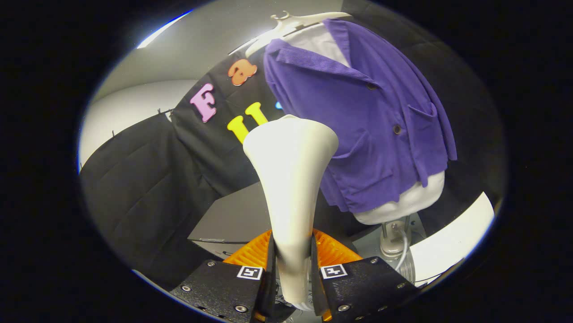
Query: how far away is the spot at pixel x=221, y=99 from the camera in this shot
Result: 0.644 m
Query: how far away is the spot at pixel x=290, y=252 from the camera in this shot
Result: 0.095 m
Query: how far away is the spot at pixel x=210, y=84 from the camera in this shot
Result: 0.596 m
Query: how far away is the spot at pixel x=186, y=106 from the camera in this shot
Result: 0.691 m
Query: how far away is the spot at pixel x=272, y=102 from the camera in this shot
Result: 0.609 m
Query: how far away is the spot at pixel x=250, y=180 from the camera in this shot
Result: 0.820 m
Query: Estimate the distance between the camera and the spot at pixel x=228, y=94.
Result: 0.625 m
